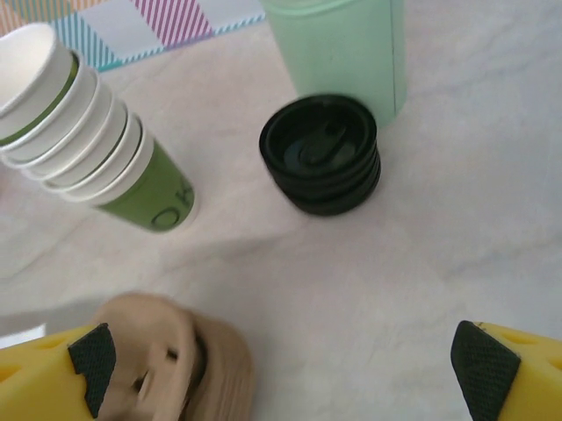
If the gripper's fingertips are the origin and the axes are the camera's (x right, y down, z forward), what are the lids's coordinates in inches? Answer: [1.3, -3.2, 7.1]
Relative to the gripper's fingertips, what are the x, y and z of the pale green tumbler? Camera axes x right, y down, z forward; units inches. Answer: [1.7, -6.1, 6.2]
